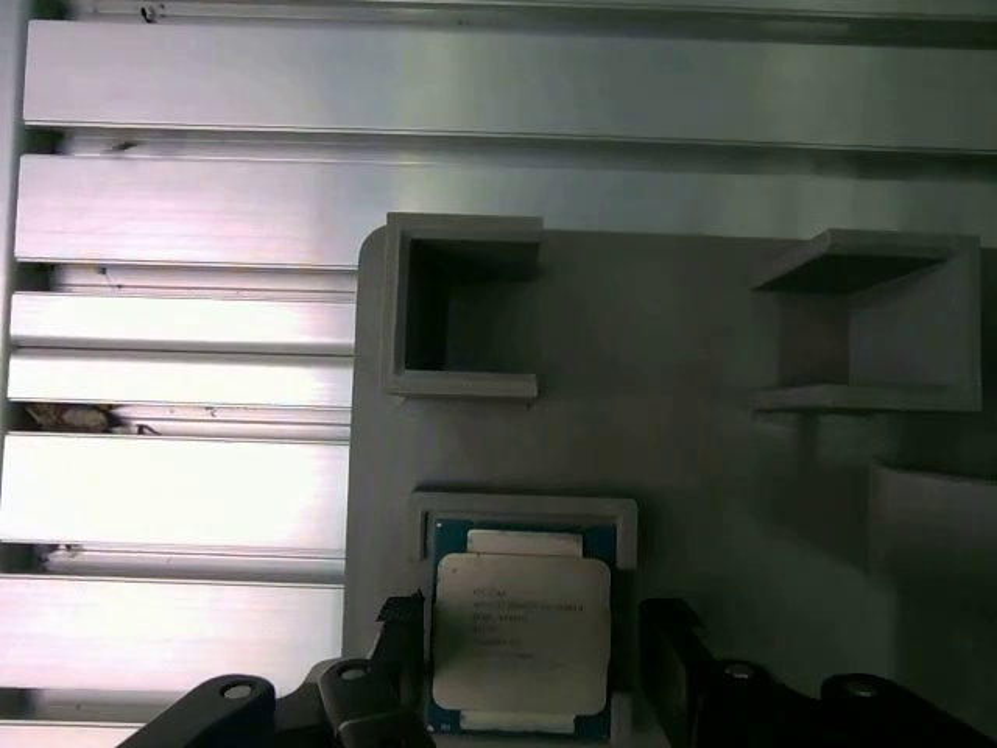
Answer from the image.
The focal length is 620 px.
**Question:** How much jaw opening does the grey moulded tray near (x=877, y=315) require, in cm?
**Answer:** 4.6 cm.

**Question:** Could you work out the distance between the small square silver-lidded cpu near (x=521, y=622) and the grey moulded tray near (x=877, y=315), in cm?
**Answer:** 11.8 cm.

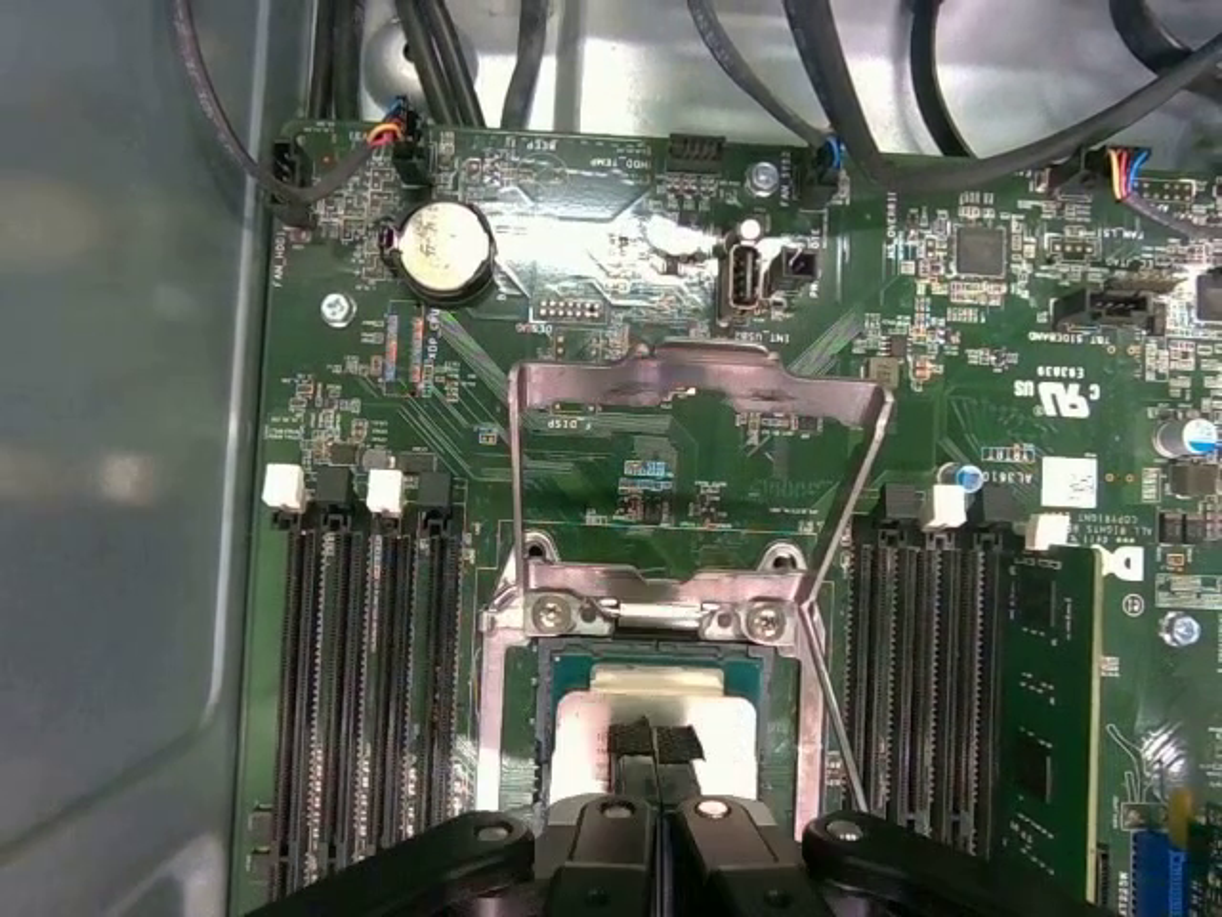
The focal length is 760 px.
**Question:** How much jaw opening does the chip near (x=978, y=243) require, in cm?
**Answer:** 1.2 cm.

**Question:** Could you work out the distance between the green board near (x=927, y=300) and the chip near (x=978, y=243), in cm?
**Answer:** 1.9 cm.

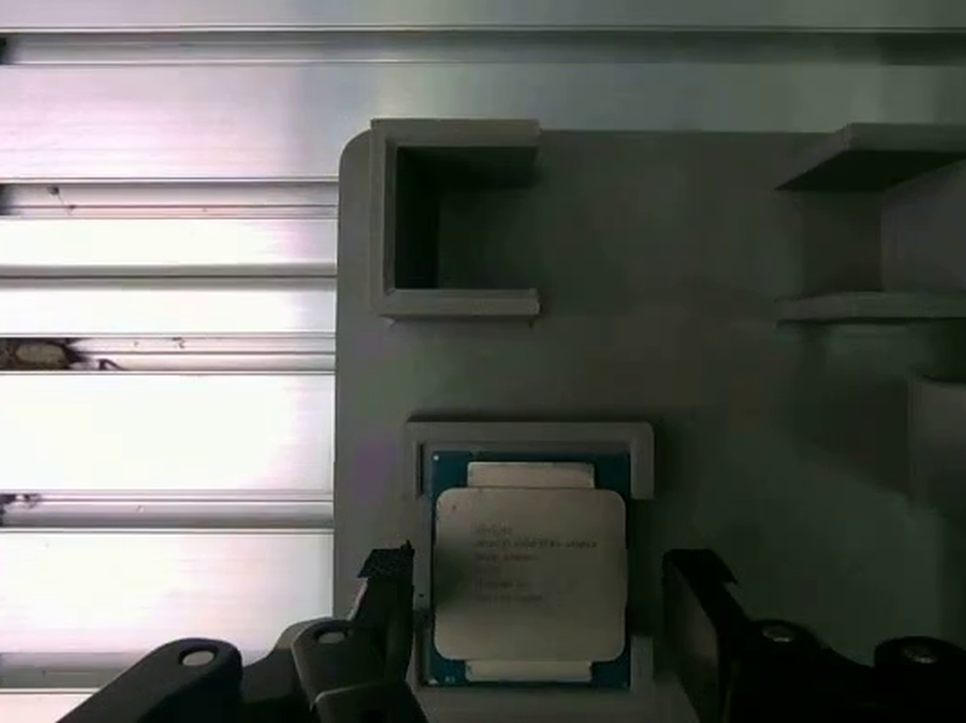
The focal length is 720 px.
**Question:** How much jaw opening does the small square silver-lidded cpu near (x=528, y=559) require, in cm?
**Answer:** 4.3 cm.

